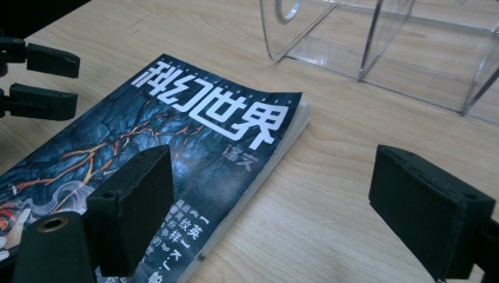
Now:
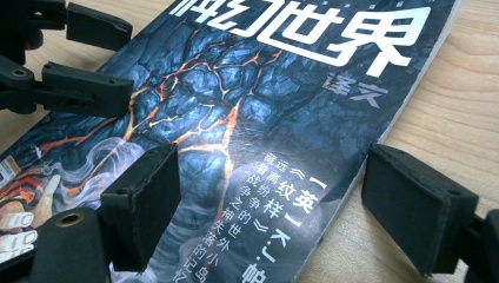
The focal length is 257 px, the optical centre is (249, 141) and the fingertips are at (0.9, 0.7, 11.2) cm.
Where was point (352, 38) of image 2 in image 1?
[247, 120]
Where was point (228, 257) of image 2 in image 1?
[142, 268]
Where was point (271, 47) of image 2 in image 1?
[196, 122]
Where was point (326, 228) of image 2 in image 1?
[203, 249]
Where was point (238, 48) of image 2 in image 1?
[175, 120]
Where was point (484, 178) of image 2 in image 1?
[303, 221]
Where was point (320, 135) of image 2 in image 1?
[213, 188]
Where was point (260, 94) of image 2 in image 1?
[183, 157]
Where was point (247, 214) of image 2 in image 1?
[159, 239]
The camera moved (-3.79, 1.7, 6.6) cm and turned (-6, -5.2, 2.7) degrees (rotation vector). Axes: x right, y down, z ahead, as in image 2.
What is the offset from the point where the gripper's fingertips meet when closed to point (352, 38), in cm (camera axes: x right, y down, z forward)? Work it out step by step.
Same point in image 1: (247, 120)
Lens distortion: small
With the camera's turn undone = (247, 120) rotated by (6, 5.2, -2.7) degrees = (269, 92)
Disparity in x = 269 - 352 = -83 px
Pixels from centre = 269 - 249 = 20 px
Depth = (focal length * move right - pixels from centre * move ahead) / disparity = (257 * (-3.79) - 20 * 6.6) / (-83) = (-974.03 - 132) / (-83) = -1106.03 / (-83) = 13.3 cm
Right of the camera = (x - centre x) * depth / focal length = (352 - 249) * 13.3 / 257 = 5.3 cm
Down from the camera = (y - centre y) * depth / focal length = (38 - 141) * 13.3 / 257 = -5.3 cm
Offset = (right, down, depth) - fingertips = (5.3, -5.3, 13.3) - (0.9, 0.7, 11.2) = (4.4, -6.0, 2.1) cm
Would the fingertips close on that exact spot? no
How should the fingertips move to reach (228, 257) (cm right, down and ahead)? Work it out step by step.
Same point in image 1: (142, 268)
Lens distortion: small
With the camera's turn undone = (142, 268) rotated by (6, 5.2, -2.7) degrees = (177, 237)
Disparity in x = 177 - 228 = -51 px
Pixels from centre = 177 - 249 = -72 px
Depth = (focal length * move right - pixels from centre * move ahead) / disparity = (257 * (-3.79) - (-72) * 6.6) / (-51) = (-974.03 - (-475.2)) / (-51) = -498.83 / (-51) = 9.8 cm
Right of the camera = (x - centre x) * depth / focal length = (228 - 249) * 9.8 / 257 = -0.8 cm
Down from the camera = (y - centre y) * depth / focal length = (257 - 141) * 9.8 / 257 = 4.4 cm
Offset = (right, down, depth) - fingertips = (-0.8, 4.4, 9.8) - (0.9, 0.7, 11.2) = (-1.7, 3.7, -1.4) cm
Would the fingertips close on that exact spot? no
